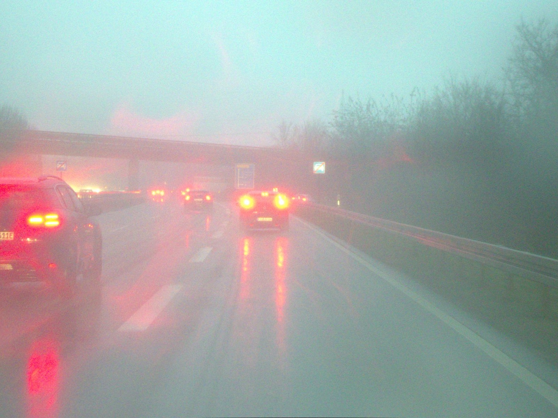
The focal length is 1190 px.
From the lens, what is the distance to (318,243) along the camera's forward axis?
2516 inches

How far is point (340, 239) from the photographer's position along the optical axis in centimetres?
6387

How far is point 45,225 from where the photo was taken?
14.6m

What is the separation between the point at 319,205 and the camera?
6379 cm

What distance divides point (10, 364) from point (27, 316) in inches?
23.6

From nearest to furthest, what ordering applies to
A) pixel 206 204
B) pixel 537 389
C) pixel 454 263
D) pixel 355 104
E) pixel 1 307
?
pixel 537 389 → pixel 1 307 → pixel 454 263 → pixel 355 104 → pixel 206 204

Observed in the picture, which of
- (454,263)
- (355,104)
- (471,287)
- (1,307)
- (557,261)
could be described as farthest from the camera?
(355,104)

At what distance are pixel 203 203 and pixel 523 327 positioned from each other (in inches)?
2271

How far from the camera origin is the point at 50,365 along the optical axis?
48.0ft

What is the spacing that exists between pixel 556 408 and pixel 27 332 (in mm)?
7923

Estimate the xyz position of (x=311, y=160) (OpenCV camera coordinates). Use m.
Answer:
(1.76, -2.59, 63.78)

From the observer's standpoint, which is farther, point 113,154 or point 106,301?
point 113,154

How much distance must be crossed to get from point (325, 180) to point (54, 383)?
49.6m

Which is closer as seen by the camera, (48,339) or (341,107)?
(48,339)

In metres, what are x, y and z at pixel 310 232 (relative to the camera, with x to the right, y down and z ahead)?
(1.70, 1.23, 63.86)

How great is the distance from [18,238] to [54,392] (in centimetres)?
190

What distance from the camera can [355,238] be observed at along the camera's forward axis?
63.7 metres

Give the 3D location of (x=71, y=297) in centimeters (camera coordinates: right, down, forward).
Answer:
(-254, 108, 1465)

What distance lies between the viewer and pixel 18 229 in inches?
573

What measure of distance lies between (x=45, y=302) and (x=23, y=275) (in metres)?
0.42

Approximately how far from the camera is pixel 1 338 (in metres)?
14.4

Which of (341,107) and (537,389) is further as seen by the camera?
(341,107)

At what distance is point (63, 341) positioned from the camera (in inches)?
575
